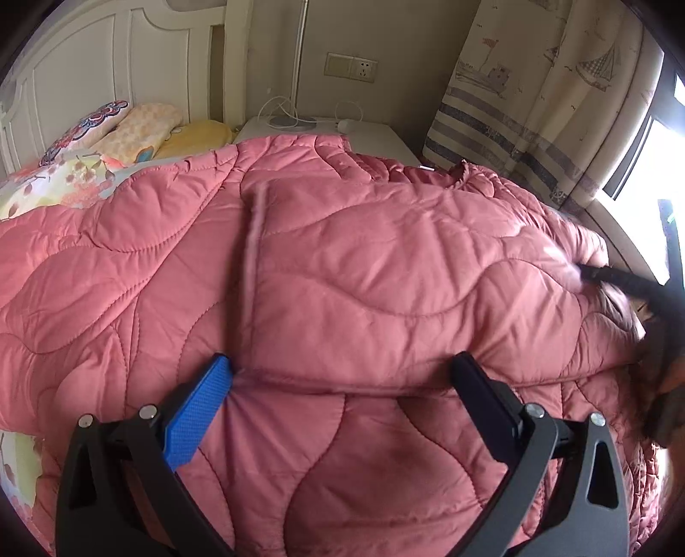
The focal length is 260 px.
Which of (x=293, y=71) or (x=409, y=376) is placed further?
(x=293, y=71)

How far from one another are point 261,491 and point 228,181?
191 mm

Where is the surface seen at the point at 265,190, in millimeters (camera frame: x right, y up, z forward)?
(-47, 59, 156)

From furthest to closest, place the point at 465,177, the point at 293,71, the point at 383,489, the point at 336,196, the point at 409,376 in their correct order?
the point at 293,71
the point at 465,177
the point at 336,196
the point at 409,376
the point at 383,489

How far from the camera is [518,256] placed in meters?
0.14

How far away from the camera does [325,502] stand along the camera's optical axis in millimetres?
72

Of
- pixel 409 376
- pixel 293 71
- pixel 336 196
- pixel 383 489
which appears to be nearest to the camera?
pixel 383 489

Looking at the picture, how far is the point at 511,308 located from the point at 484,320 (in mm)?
21

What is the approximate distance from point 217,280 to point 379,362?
0.09 metres

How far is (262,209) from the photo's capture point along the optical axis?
14.6 cm

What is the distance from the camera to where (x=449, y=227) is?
0.15 m

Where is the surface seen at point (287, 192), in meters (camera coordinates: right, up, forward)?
(-0.032, 0.056, 0.151)

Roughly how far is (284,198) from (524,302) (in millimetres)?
153

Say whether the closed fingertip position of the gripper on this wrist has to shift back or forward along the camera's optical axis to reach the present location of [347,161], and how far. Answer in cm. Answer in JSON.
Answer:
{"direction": "forward", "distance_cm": 8.8}

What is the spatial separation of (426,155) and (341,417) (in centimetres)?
76.4

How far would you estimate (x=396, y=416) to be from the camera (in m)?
0.10

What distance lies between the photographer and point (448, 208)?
6.28 inches

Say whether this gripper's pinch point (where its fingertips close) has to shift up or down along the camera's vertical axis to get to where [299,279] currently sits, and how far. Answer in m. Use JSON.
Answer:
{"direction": "up", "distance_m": 0.037}

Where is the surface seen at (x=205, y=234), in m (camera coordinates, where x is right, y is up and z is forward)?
(-0.080, 0.029, 0.140)

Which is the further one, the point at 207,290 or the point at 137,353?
the point at 207,290

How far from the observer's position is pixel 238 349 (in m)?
0.10

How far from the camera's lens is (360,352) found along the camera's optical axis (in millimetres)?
105

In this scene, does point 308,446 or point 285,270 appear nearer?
point 308,446

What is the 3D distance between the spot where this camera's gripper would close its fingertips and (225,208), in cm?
11.5

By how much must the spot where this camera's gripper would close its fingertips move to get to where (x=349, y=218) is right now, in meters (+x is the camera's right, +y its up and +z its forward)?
(0.005, 0.070, 0.011)

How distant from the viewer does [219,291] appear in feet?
0.40

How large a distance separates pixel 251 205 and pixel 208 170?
0.06m
